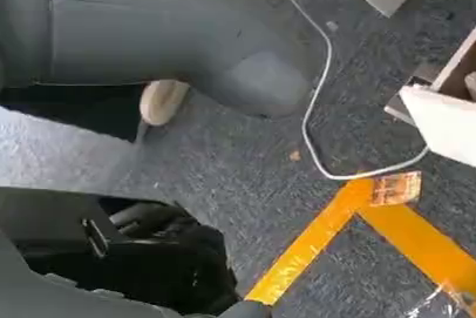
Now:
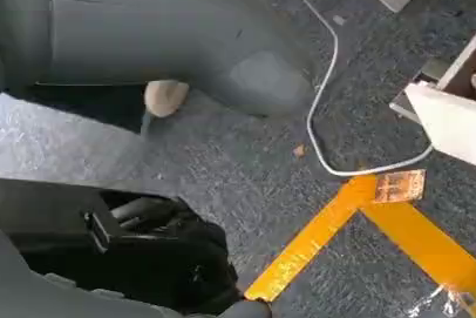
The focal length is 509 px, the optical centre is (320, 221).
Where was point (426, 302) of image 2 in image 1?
[425, 303]
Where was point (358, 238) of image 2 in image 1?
[356, 241]
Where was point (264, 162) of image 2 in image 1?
[260, 168]
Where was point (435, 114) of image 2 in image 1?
[430, 115]
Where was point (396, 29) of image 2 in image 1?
[389, 34]
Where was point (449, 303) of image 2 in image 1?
[448, 303]
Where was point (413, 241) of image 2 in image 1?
[411, 242]
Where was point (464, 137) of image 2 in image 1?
[460, 138]
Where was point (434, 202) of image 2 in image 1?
[431, 203]
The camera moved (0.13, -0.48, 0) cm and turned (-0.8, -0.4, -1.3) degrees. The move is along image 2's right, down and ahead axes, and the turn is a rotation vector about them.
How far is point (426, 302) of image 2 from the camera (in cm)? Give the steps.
In image 1: (425, 303)
Lens distortion: small
Corrected for the turn = (425, 303) rotated by (0.8, 0.4, 1.3) degrees = (427, 298)
Parallax in y = 298 - 302 = -4 px, too small to triangulate
Depth by eye ≈ 64.9 cm
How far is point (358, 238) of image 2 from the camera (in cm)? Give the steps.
In image 1: (356, 241)
Lens distortion: small
Corrected for the turn = (356, 241) rotated by (0.8, 0.4, 1.3) degrees = (359, 235)
Parallax in y = 235 - 238 = -3 px, too small to triangulate
Depth by eye ≈ 74.6 cm
